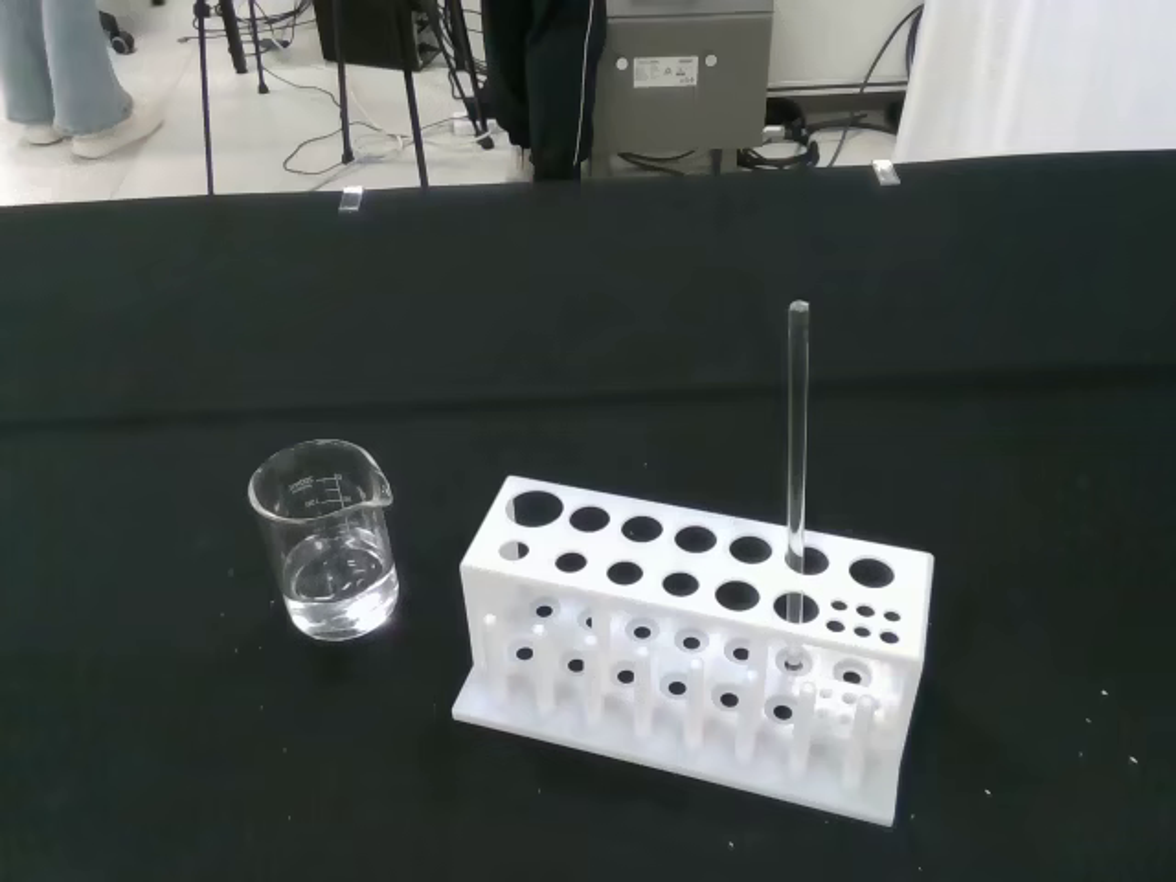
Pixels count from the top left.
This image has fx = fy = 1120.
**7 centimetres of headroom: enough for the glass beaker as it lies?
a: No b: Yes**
a

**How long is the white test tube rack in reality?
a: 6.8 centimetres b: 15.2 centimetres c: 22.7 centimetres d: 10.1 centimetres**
c

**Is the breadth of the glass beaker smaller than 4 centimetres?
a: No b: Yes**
a

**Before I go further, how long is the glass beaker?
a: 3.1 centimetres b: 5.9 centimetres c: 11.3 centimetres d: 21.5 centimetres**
c

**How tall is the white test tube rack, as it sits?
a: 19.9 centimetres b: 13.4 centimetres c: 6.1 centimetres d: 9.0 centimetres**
d

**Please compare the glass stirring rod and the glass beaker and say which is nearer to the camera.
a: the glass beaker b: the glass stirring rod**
b

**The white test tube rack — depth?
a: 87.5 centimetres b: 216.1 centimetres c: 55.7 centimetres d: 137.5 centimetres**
c

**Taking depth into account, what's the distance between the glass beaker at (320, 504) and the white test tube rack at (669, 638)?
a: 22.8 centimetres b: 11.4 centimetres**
a

